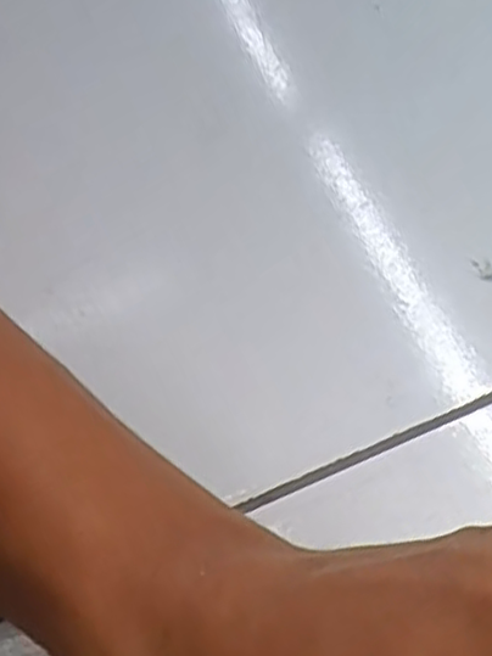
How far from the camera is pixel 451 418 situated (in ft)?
0.823

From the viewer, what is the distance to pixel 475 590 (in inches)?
4.87

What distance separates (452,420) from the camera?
25.1cm

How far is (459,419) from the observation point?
25.1 cm

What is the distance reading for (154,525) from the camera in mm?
172

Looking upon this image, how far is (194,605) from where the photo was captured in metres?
0.160

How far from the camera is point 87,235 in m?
0.487

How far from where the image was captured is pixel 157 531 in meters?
0.171
